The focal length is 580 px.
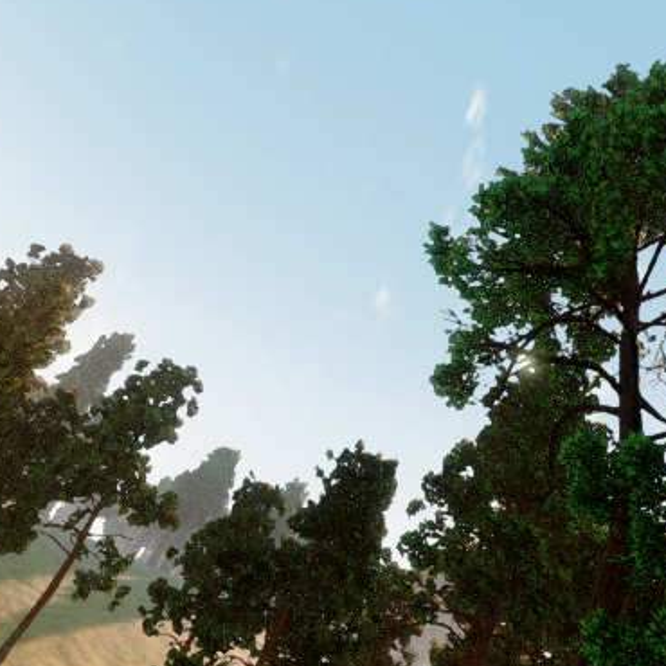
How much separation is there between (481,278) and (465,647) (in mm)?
22624

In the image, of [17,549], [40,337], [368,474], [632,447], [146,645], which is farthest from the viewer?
[146,645]

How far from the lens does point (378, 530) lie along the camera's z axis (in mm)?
45556

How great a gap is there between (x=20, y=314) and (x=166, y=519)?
21171 mm

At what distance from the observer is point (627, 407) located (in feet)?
77.5

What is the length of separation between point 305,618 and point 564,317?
67.2 feet

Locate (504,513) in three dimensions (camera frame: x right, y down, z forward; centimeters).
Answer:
(1057, 1110, 3349)

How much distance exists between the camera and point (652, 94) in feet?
92.7

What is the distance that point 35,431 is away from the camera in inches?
1853

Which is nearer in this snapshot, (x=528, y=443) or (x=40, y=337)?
(x=528, y=443)

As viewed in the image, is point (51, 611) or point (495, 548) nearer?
point (495, 548)

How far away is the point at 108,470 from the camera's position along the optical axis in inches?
1746

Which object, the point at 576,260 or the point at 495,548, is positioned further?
the point at 495,548

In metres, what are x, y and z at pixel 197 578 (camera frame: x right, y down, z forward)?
(-9.30, 17.32, 39.76)

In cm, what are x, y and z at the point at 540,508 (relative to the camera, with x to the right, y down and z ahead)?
(1143, 965, 2988)

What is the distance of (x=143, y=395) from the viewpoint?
46.2m

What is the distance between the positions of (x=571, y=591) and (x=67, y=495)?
33.7m

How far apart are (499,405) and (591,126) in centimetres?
2067

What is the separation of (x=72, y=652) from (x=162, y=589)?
32.8 m

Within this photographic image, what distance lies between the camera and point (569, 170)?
22420mm

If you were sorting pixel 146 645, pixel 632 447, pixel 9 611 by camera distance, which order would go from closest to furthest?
pixel 632 447 → pixel 9 611 → pixel 146 645

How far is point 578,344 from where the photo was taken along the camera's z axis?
103 feet

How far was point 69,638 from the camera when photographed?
6516 cm
